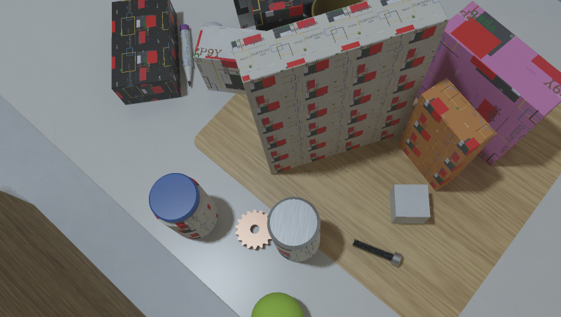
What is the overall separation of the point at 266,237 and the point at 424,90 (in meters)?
0.324

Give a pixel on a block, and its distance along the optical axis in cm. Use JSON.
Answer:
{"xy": [409, 203], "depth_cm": 66.1}

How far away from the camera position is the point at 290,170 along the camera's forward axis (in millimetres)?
738

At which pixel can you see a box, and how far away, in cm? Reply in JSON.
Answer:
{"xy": [495, 76], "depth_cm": 56.9}

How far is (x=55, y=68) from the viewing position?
2.730ft

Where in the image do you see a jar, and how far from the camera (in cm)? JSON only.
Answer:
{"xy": [183, 205], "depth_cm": 60.6}

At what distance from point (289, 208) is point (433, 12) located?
27.7cm

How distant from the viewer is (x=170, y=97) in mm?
791

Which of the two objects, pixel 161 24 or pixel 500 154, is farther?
pixel 161 24

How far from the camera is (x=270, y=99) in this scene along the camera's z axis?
0.508 m

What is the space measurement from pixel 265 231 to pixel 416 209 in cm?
21.5

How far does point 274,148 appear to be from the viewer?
640 millimetres

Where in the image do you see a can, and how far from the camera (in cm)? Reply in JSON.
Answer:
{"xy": [294, 228], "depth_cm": 58.5}

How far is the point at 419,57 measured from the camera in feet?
1.712

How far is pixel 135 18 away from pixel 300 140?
36.1cm

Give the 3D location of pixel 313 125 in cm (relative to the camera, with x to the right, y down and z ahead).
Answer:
(4.2, -4.2, 61.0)

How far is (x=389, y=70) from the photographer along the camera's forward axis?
0.530 m

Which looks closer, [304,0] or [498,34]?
[498,34]

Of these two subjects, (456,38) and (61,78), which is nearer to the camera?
(456,38)

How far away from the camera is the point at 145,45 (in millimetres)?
764

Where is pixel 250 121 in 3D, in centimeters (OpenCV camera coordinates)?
(-4.8, -6.0, 77.1)
